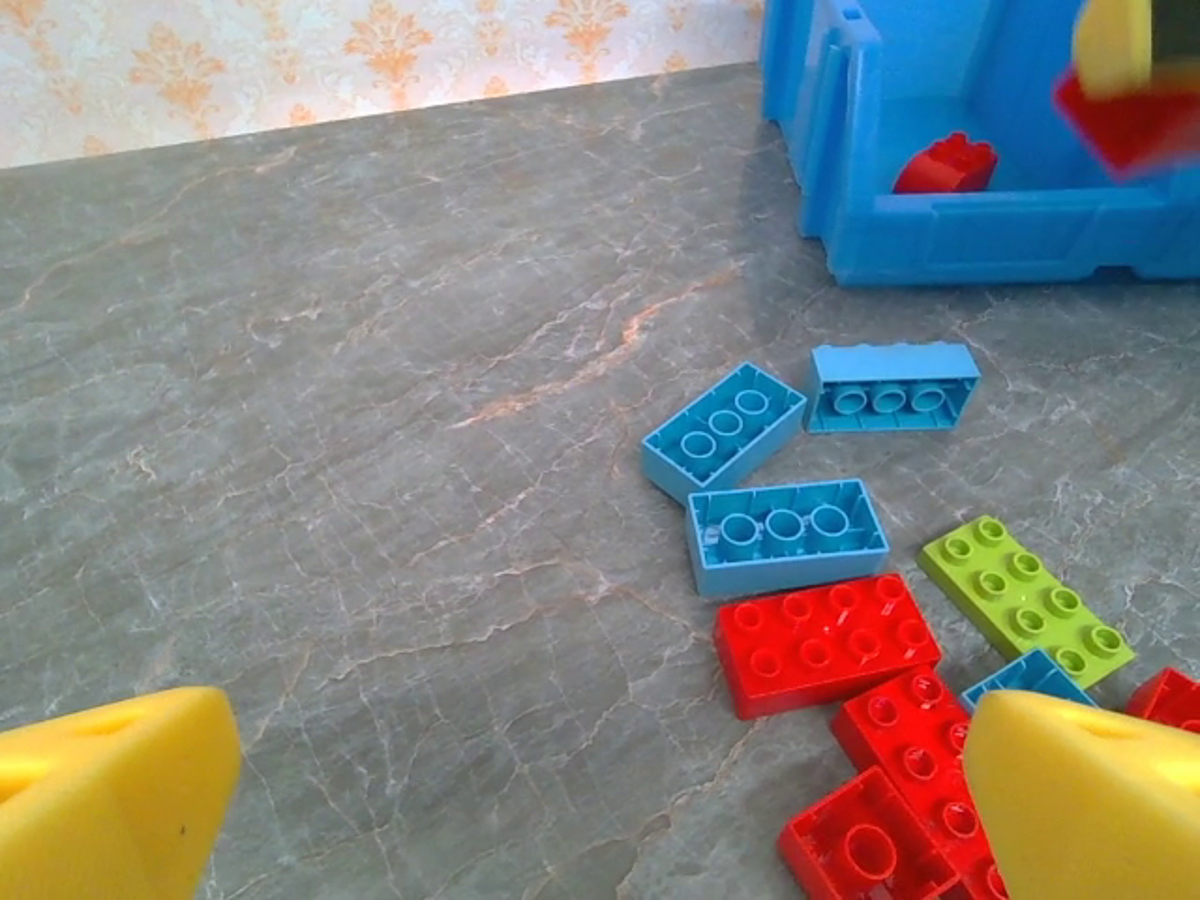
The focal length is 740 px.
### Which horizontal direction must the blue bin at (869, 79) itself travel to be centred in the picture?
left

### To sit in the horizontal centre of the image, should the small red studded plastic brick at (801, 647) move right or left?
left

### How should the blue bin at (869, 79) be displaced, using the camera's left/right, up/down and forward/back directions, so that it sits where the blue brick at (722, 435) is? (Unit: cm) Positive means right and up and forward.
[-6.5, -14.9, -2.1]

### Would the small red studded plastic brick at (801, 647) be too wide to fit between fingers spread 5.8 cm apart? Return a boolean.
false

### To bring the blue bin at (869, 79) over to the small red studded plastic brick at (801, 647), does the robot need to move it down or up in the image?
down

